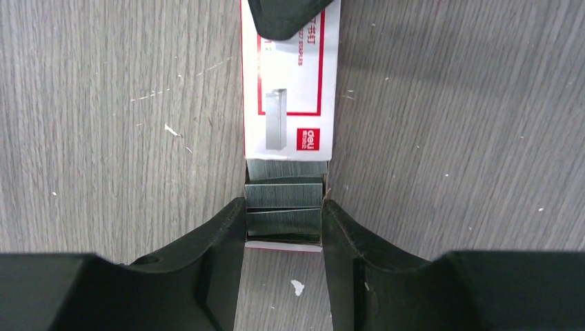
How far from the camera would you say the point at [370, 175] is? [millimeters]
About 146 mm from the camera.
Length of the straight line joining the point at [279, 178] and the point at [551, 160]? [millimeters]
My estimate is 132 mm.
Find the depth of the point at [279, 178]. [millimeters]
Approximately 138 mm.
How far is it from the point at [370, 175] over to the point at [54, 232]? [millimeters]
approx 168 mm
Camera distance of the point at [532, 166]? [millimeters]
143 mm.
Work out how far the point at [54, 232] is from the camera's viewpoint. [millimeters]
Its depth is about 158 mm.
